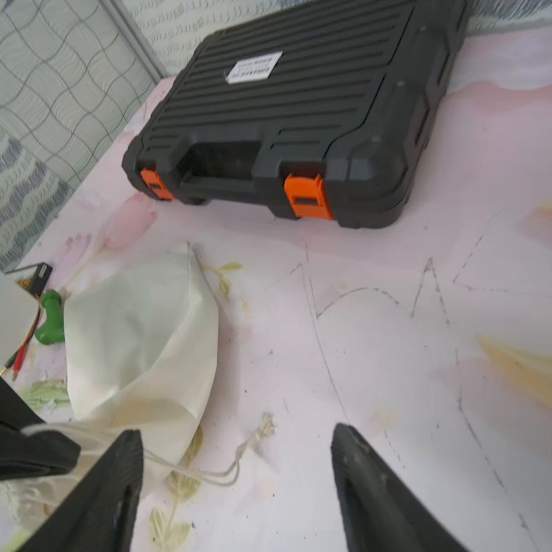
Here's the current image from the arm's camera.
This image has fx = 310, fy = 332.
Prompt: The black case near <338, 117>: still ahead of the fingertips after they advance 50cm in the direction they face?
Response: no

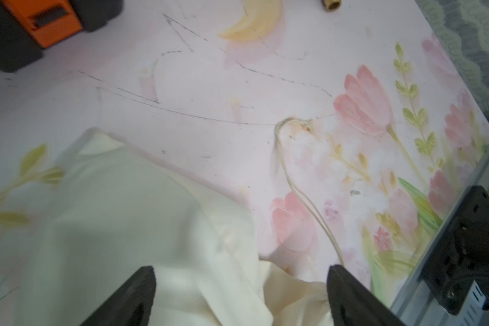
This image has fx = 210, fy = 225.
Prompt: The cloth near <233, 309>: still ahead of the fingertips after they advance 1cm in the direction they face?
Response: yes

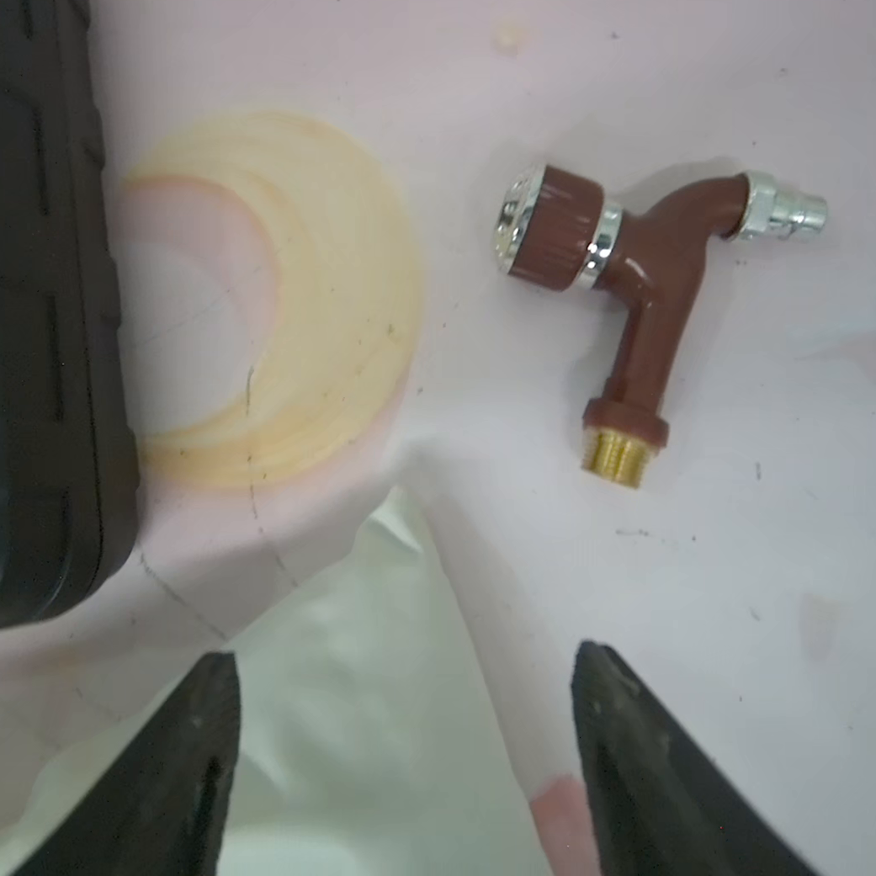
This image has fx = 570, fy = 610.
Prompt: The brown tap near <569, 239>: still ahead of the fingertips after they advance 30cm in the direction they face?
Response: no

